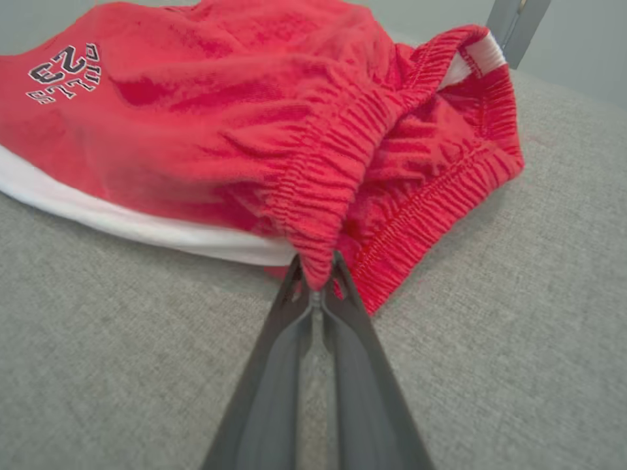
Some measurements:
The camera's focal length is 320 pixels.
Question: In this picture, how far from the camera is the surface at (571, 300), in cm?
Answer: 12.6 cm.

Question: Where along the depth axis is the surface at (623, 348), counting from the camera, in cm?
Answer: 11.5 cm.

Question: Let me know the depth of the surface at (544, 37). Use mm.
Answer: 482 mm.

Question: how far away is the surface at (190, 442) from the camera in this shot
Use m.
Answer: 0.098 m.

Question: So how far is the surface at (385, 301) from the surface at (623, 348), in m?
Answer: 0.088 m.

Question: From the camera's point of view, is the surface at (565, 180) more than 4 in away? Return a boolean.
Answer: True

